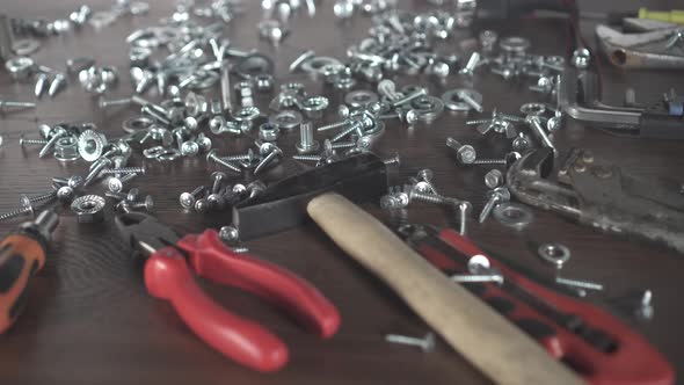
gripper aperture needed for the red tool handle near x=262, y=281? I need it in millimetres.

19 mm

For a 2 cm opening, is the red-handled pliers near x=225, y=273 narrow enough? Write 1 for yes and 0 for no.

0

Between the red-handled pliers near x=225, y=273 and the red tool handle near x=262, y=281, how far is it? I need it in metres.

0.029 m

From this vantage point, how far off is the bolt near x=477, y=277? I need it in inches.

25.0 in

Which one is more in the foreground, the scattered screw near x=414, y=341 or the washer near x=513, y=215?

the scattered screw

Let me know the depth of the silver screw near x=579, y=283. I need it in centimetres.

64.7 cm

